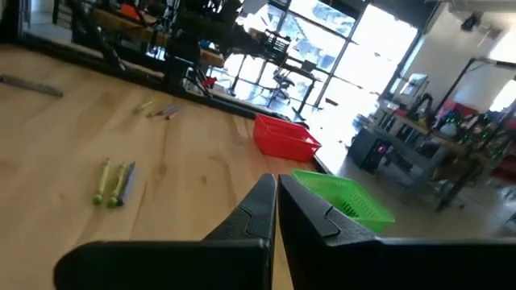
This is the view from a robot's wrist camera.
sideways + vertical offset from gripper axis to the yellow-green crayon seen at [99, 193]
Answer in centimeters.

Left: 19.0 cm, down: 10.2 cm

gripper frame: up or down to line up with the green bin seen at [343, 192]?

Down

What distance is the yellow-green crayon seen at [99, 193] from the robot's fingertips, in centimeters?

About 27.1 cm

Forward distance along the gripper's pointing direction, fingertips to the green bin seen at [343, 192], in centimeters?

About 33.3 cm

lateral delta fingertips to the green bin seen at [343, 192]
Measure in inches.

Right: 5.9 in

